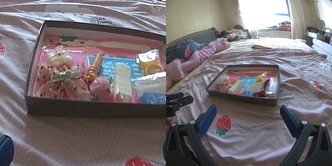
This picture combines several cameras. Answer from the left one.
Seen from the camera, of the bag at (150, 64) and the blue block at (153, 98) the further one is the bag.
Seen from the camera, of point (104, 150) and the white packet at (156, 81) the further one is the white packet at (156, 81).
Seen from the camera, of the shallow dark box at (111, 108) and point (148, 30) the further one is point (148, 30).
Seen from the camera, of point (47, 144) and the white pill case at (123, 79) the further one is the white pill case at (123, 79).
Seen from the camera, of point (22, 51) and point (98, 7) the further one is point (98, 7).
